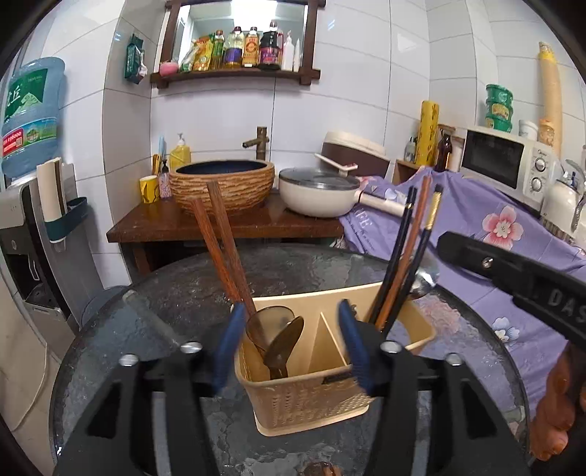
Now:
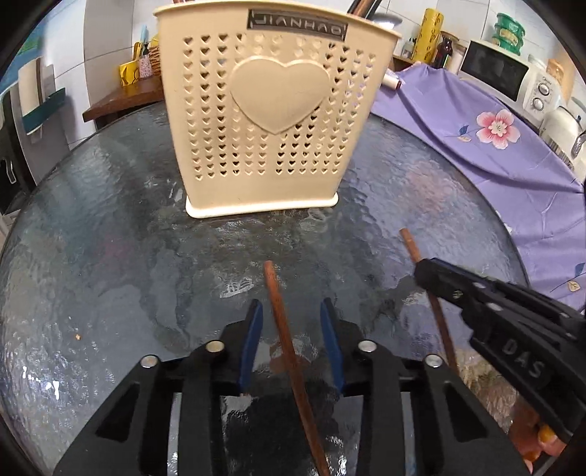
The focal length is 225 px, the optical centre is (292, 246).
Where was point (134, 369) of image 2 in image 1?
on the gripper
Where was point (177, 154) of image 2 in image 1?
[258, 419]
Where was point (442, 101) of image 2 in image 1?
[449, 211]
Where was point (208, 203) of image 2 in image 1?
[276, 429]
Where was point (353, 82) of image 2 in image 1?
hidden
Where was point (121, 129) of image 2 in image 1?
[157, 295]
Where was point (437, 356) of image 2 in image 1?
on the gripper
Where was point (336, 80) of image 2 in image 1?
hidden
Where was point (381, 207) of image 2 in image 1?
hidden
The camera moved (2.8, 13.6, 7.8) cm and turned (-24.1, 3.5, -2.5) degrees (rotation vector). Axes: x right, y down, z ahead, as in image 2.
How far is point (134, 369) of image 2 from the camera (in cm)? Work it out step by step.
In image 1: it moves with the camera, so can't triangulate
Estimated depth: about 5.7 cm
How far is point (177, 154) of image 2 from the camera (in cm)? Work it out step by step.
In image 1: (258, 419)
Lens distortion: too large to triangulate
Estimated depth: about 12.4 cm
